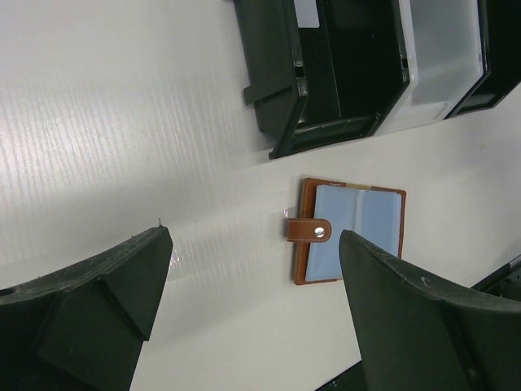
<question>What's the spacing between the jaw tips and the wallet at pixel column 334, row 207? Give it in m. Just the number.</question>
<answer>0.183</answer>
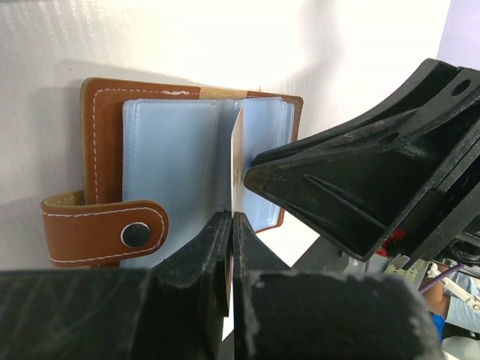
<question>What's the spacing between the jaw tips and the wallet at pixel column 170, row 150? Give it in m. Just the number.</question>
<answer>0.046</answer>
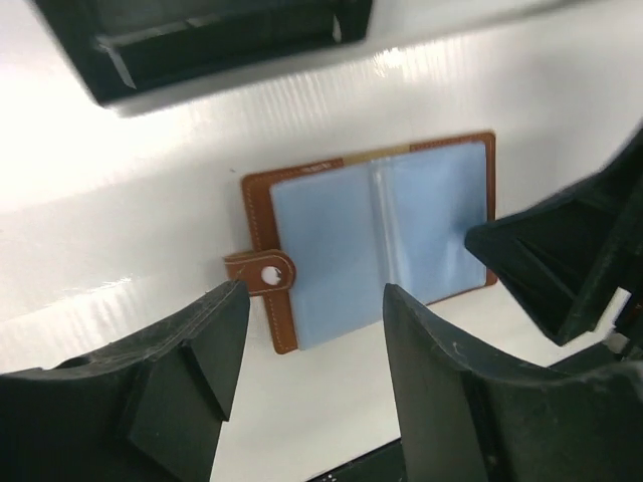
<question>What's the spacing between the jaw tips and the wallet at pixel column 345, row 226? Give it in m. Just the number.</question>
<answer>0.076</answer>
